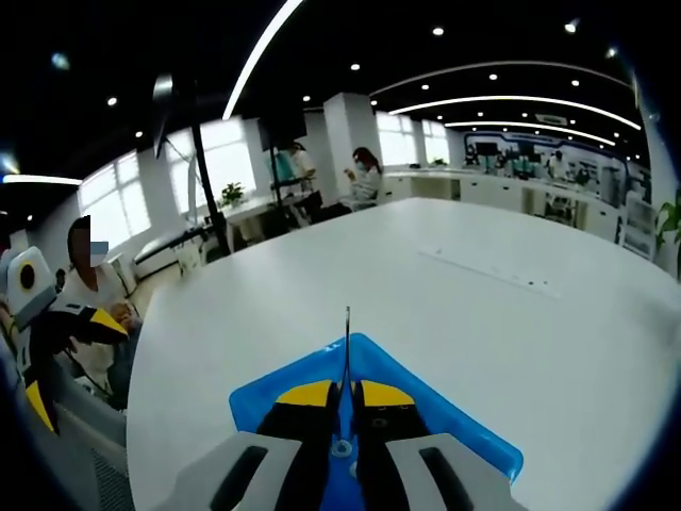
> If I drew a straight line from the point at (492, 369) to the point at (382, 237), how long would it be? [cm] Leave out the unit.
42.7
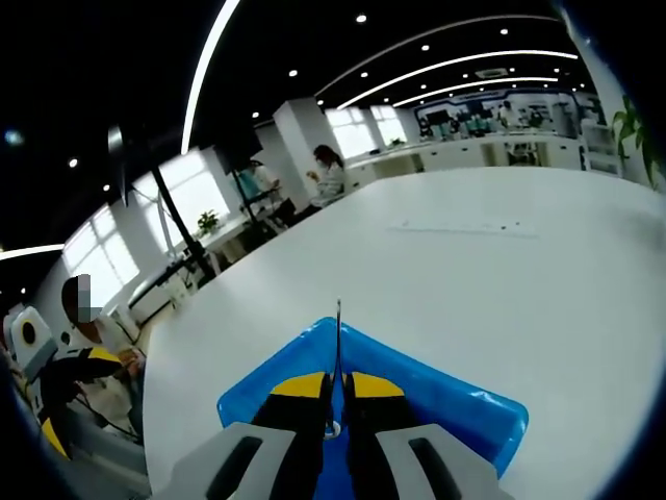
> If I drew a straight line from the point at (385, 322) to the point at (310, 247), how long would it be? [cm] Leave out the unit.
33.0
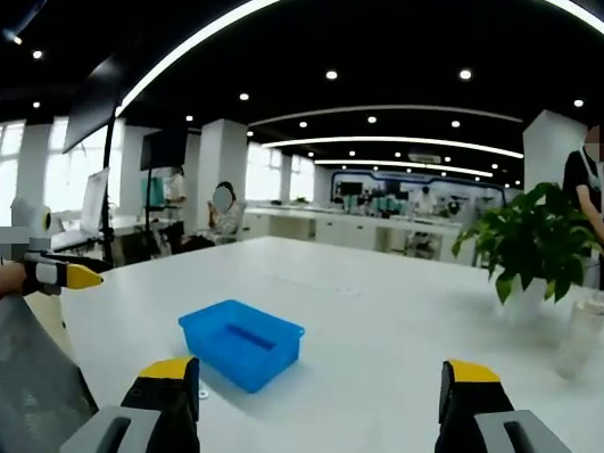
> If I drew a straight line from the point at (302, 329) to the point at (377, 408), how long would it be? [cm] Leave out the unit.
15.4
